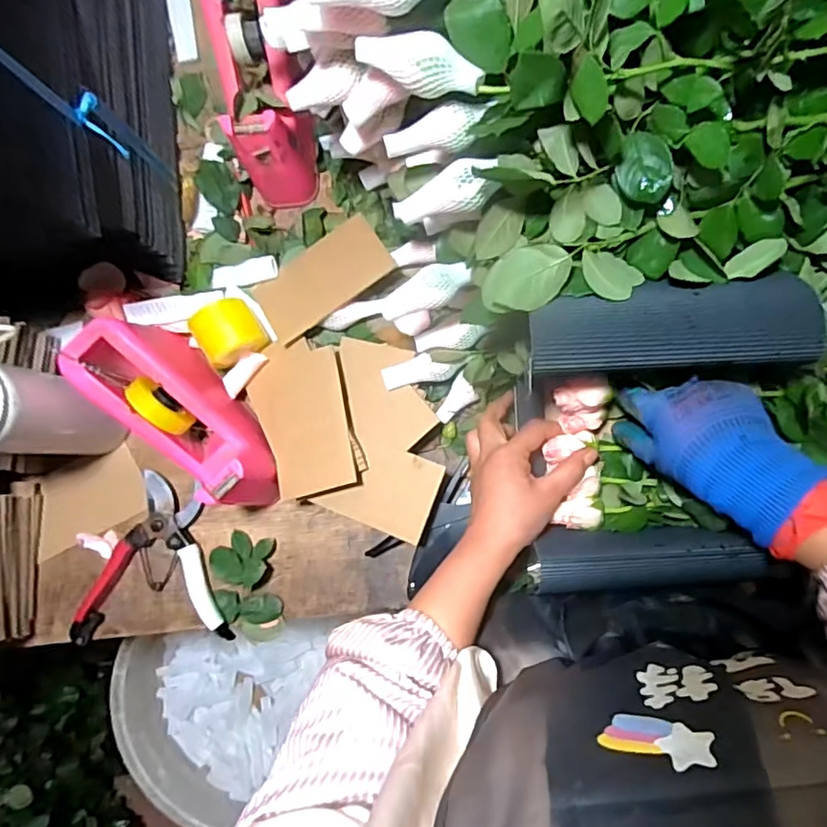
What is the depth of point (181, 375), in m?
0.485
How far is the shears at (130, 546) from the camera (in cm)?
56.3
